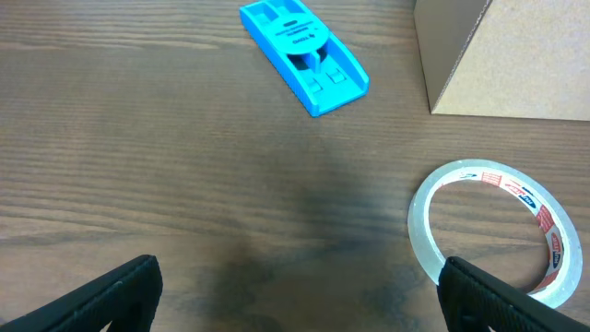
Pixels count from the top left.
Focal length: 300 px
Q: Which side of the blue eraser is the box at column 504, row 47 on in the image, left or right?
A: Right.
Q: The blue eraser doesn't move. Which way, right or left, does the tape roll need to travel in the image to reach it?
A: Left.
Q: Looking at the frame, which way is the tape roll from the box at column 504, row 47, up or down?
A: Down.
Q: Which direction on screen, down or up, brings the tape roll to the blue eraser?
A: Up.
